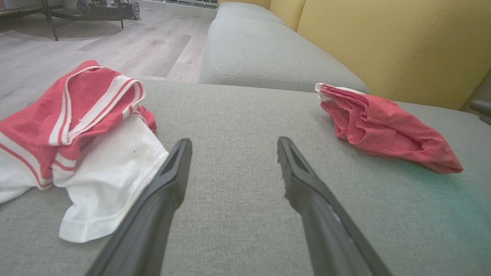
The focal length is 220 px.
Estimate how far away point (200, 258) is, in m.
0.182
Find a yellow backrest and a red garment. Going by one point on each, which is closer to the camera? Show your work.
Yellow backrest: pixel (416, 33), depth ≈ 62.3 cm
Red garment: pixel (384, 130), depth ≈ 28.2 cm
Compare the depths: 28.2 < 62.3
Closer: red garment
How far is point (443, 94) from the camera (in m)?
0.683
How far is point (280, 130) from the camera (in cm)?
33.6
